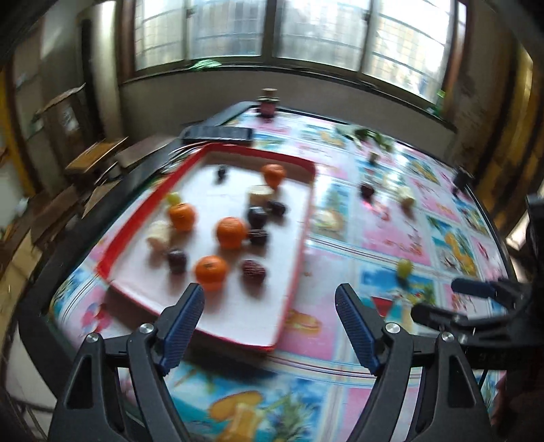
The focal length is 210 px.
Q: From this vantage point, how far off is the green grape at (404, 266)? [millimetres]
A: Approximately 214 millimetres
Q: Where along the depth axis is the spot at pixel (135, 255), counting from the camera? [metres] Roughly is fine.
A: Approximately 0.21 metres
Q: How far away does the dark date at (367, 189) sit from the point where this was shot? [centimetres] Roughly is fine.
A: Approximately 32 centimetres
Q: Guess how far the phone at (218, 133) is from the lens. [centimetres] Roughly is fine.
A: Approximately 42 centimetres
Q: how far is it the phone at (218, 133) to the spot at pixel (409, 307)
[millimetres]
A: Approximately 475 millimetres
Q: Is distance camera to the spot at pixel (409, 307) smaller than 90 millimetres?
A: No
